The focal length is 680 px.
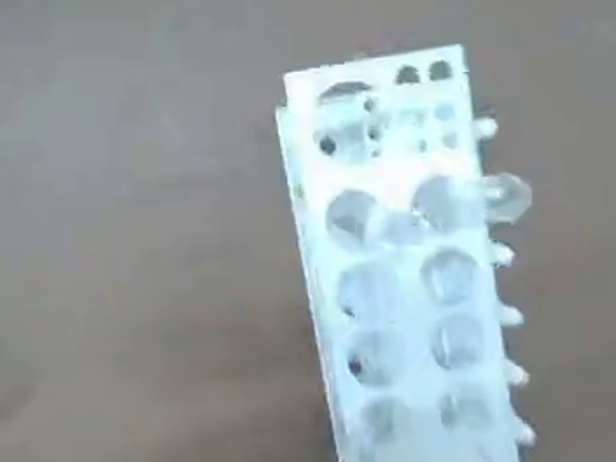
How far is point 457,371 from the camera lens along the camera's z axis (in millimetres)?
269

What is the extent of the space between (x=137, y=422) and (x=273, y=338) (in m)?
0.087

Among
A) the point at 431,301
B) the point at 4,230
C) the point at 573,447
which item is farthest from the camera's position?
the point at 573,447

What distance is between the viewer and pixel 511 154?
36.6cm

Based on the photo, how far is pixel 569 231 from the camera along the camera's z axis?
14.57 inches

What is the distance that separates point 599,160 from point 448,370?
17.1cm

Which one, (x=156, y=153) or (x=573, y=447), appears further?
(x=573, y=447)

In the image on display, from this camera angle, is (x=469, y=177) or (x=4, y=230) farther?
(x=4, y=230)

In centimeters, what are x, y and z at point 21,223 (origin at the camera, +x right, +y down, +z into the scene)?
(-14.6, -0.4, 34.7)

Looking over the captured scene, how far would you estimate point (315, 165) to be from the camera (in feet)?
0.852

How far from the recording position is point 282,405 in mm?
362

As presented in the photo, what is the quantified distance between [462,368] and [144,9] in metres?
0.232

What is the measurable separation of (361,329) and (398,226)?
4.3 cm

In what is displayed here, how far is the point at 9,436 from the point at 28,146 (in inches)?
6.04

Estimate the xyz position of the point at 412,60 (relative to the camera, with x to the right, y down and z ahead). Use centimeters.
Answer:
(3.9, -6.3, 26.2)

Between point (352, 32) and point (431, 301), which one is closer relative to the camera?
point (431, 301)

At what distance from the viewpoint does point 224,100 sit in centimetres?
35.3

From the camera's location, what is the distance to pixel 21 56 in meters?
0.344

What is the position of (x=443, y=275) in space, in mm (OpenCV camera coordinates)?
(54, 18, 268)

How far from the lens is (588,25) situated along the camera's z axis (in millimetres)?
366

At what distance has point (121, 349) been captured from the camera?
0.354 metres

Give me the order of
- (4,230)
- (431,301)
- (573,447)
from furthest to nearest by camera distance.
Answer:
(573,447), (4,230), (431,301)

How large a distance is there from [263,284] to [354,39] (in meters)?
0.134
